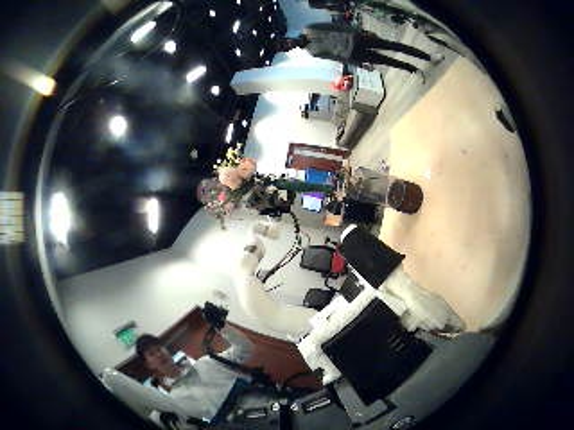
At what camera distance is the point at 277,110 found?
402.4cm

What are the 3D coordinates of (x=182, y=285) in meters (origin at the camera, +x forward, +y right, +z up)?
(1.408, -1.352, -1.003)

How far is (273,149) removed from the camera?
13.649 ft

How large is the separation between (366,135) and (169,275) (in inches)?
184.48

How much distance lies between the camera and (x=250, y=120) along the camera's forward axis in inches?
167.16

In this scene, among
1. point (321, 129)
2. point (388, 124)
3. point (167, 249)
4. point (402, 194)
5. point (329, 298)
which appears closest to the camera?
point (402, 194)

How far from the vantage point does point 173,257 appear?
187.6 cm

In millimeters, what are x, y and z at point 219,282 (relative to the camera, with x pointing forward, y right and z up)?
(1673, -882, -998)

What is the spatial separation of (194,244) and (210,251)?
40.7 centimetres

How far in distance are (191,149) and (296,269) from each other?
11.375 feet

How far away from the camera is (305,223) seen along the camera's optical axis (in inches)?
113.65

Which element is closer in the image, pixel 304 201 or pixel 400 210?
pixel 400 210

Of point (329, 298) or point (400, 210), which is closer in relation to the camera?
point (400, 210)

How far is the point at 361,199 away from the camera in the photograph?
0.414m

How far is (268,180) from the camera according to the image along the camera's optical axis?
48.9 cm

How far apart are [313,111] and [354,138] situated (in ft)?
5.383

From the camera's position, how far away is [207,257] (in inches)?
80.37

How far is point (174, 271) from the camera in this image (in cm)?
160.5

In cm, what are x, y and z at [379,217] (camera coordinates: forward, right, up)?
(178.5, 148.5, -9.0)

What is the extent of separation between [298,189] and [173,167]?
3.099 m

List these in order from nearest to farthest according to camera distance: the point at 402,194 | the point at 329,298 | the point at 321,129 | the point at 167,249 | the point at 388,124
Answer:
1. the point at 402,194
2. the point at 329,298
3. the point at 388,124
4. the point at 167,249
5. the point at 321,129

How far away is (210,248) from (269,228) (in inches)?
80.16

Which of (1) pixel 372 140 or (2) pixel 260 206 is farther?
(1) pixel 372 140
